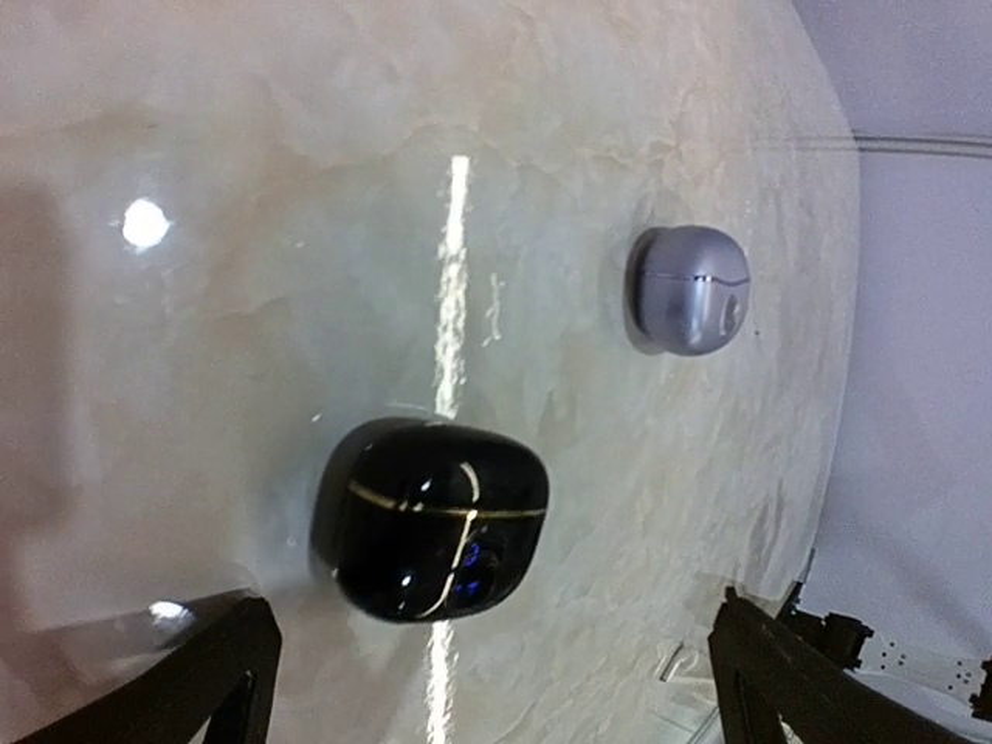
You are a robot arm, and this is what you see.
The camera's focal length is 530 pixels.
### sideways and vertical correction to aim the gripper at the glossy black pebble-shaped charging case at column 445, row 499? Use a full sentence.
Move 0.9 centimeters left and 2.2 centimeters up to align with the glossy black pebble-shaped charging case at column 445, row 499.

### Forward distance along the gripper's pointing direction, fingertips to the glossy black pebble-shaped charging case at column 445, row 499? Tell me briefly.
Around 1.7 centimeters to go.

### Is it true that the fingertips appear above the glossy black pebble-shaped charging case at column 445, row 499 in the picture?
No.

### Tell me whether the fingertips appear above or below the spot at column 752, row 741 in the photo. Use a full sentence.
In the photo, the fingertips are above the spot at column 752, row 741.

